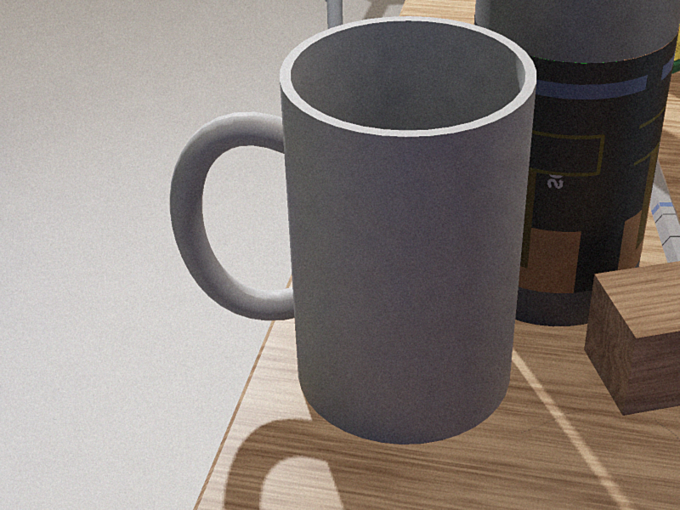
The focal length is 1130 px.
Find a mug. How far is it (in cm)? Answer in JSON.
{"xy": [388, 220], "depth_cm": 30.3}
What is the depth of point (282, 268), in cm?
166.9
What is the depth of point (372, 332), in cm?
32.8
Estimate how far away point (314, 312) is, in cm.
33.9
